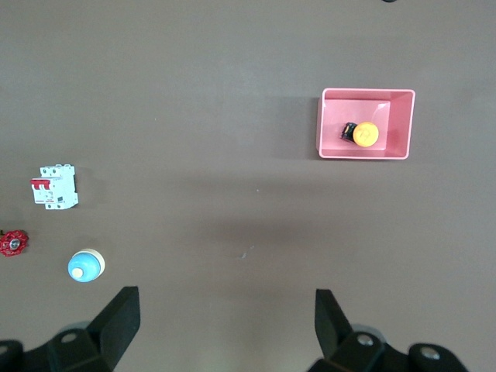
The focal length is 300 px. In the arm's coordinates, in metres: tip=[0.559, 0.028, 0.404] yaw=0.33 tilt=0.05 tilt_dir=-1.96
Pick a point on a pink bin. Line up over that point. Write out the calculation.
Pink bin: pixel (332, 124)
Where the gripper would land: (249, 184)
Offset right in the image: about 0.152 m
Offset up in the image: about 0.110 m
Image right, in the arm's axes = (cos(yaw), sin(yaw)) = (cos(0.33), sin(0.33)) = (0.946, 0.324)
Image up, in the arm's axes = (-sin(yaw), cos(yaw)) = (-0.324, 0.946)
Move = offset right * image right + offset up * image up = 0.152 * (0.946, 0.324) + 0.110 * (-0.324, 0.946) = (0.108, 0.153) m
Goal = tip + move = (0.559, 0.028) + (0.108, 0.153) = (0.667, 0.181) m
Length of the move = sqrt(0.108^2 + 0.153^2) = 0.187 m
Lined up before the move (within 0.02 m)? 0.187 >= 0.02, so no
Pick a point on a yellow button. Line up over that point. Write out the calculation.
Yellow button: pixel (362, 135)
Where the gripper would land: (249, 184)
Offset right in the image: about 0.179 m
Offset up in the image: about 0.089 m
Image right, in the arm's axes = (cos(yaw), sin(yaw)) = (cos(0.33), sin(0.33)) = (0.946, 0.324)
Image up, in the arm's axes = (-sin(yaw), cos(yaw)) = (-0.324, 0.946)
Move = offset right * image right + offset up * image up = 0.179 * (0.946, 0.324) + 0.089 * (-0.324, 0.946) = (0.140, 0.142) m
Goal = tip + move = (0.559, 0.028) + (0.140, 0.142) = (0.699, 0.170) m
Length of the move = sqrt(0.140^2 + 0.142^2) = 0.199 m
Lined up before the move (within 0.02 m)? 0.199 >= 0.02, so no
